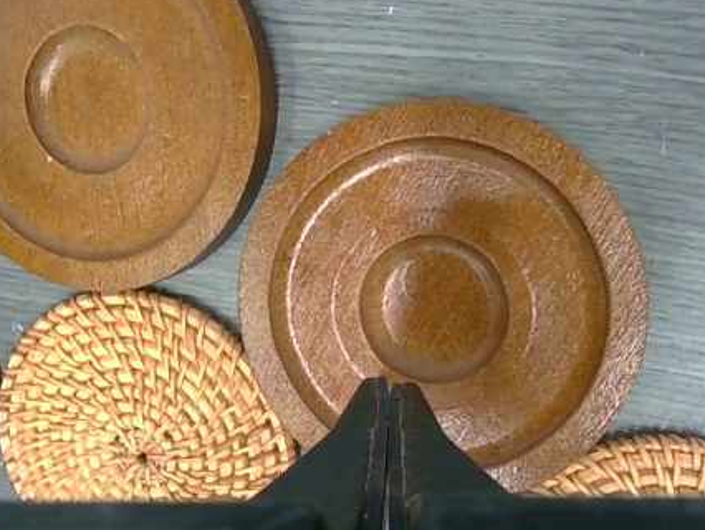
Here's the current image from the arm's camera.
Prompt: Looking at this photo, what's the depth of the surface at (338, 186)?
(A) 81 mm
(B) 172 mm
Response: (B)

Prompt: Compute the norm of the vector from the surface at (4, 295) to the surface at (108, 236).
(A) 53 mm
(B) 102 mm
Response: (A)

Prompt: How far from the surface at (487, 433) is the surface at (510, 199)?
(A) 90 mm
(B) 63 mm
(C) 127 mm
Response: (B)

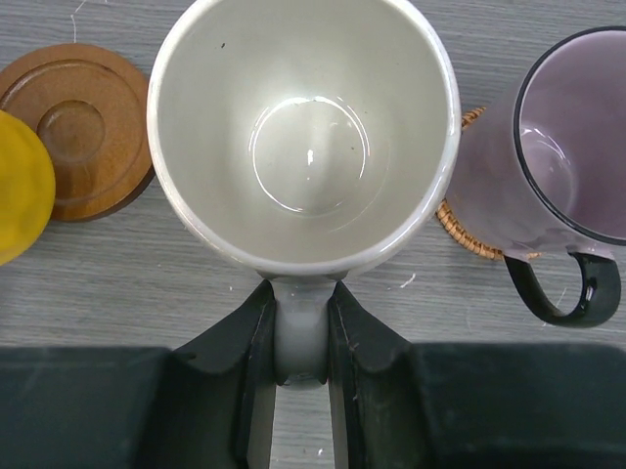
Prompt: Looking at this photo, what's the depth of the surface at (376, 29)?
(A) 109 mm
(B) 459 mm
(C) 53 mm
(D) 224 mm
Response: (A)

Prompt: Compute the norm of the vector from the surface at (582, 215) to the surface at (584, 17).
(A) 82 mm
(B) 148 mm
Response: (B)

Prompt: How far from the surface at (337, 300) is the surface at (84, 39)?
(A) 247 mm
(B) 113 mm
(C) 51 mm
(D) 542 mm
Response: (A)

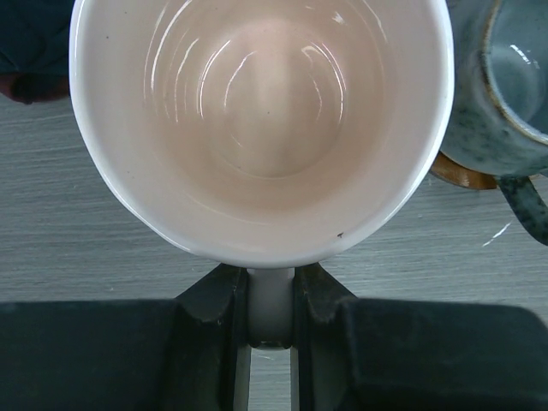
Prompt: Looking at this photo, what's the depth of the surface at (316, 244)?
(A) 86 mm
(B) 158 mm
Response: (A)

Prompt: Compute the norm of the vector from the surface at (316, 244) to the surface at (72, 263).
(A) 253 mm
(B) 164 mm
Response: (A)

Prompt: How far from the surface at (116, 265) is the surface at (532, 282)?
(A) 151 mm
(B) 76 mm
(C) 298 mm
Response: (C)

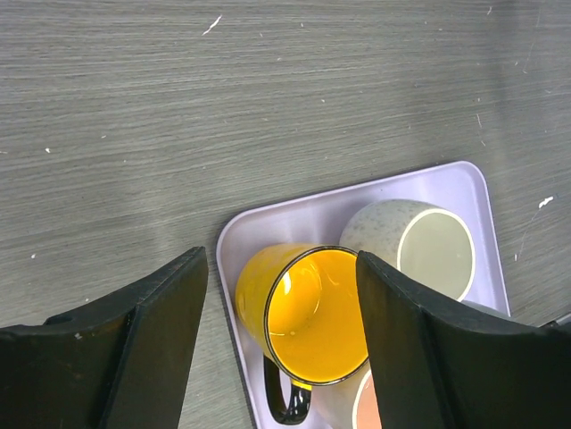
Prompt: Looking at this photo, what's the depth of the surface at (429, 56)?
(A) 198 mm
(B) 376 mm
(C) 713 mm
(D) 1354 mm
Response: (B)

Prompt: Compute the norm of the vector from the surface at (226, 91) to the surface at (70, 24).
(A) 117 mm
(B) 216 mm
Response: (A)

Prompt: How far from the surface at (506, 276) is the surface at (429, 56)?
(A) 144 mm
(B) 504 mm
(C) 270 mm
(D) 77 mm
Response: (C)

